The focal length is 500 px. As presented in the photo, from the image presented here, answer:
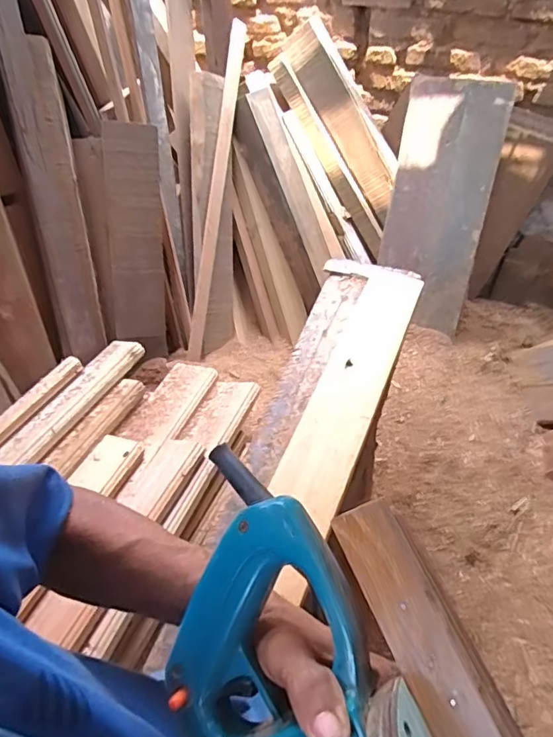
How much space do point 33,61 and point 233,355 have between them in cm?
75.1

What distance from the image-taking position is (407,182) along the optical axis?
1.426m

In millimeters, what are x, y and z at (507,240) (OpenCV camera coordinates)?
(719, -399, 1562)

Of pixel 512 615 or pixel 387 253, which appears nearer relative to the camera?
pixel 512 615

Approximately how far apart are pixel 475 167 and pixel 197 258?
796mm

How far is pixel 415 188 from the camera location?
56.16 inches

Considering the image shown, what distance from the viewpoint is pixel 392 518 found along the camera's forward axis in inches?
11.49

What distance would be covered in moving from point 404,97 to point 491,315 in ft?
2.441

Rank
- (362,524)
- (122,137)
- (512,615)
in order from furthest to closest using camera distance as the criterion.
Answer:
(512,615), (122,137), (362,524)

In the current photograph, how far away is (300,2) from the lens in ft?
4.500

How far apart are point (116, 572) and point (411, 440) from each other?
3.512ft

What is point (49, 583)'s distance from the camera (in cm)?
39.7

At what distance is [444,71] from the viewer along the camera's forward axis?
1.373 m

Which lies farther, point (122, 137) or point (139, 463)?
point (122, 137)

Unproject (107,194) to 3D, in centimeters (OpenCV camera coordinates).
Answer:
(-35.0, -36.1, 103.6)

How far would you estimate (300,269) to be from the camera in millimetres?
1452

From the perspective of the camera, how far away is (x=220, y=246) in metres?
1.313

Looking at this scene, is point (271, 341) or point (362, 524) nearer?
point (362, 524)

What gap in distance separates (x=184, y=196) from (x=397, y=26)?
0.741m

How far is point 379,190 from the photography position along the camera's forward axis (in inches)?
60.43

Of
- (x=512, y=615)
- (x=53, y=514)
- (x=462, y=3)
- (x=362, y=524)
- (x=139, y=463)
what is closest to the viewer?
(x=362, y=524)

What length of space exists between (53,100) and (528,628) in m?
1.482

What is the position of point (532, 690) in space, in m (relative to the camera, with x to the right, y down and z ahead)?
(0.536, 0.673, 1.046)
